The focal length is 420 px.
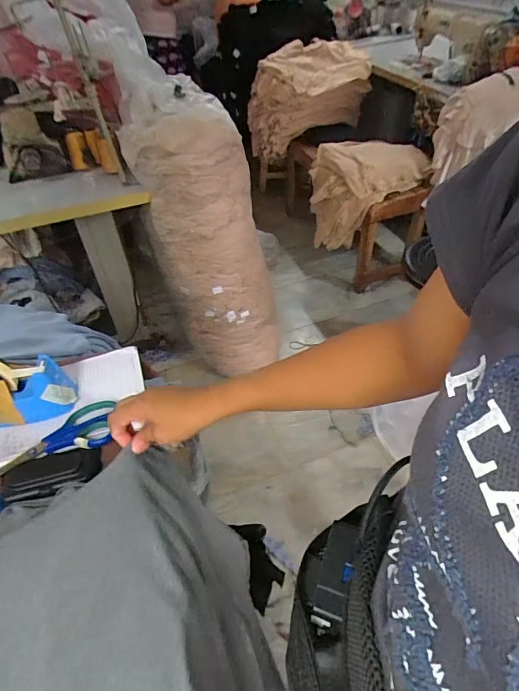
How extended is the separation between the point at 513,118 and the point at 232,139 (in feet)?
3.527

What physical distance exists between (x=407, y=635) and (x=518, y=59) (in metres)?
2.460

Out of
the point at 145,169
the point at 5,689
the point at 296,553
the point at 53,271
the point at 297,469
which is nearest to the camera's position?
the point at 5,689

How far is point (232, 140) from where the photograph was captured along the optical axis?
45.97 inches

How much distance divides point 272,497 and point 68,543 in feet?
3.374

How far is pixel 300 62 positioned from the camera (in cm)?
190.5

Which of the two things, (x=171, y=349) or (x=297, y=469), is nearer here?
(x=297, y=469)

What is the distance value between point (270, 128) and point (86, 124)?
95.0cm

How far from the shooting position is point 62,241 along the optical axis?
178.5 cm

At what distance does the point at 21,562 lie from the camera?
1.321 ft

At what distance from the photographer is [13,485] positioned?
485 mm

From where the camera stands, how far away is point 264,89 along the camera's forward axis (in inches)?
75.41

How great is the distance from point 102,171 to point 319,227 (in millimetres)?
932

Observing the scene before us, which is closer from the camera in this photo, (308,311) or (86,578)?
(86,578)

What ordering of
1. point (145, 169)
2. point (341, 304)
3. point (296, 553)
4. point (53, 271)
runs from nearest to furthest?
1. point (145, 169)
2. point (296, 553)
3. point (53, 271)
4. point (341, 304)

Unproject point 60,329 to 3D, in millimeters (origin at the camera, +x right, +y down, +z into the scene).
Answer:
(-414, -34, 874)

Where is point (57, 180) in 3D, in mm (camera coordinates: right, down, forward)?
(-643, -526, 1337)

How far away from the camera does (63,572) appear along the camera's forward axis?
39.9 cm

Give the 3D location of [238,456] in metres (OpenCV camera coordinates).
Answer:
(-0.070, 0.374, 1.407)

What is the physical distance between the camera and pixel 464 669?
210 millimetres

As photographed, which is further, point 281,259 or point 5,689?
point 281,259

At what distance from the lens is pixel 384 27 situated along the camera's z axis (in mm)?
2309

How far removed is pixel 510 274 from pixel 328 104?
214.8 cm
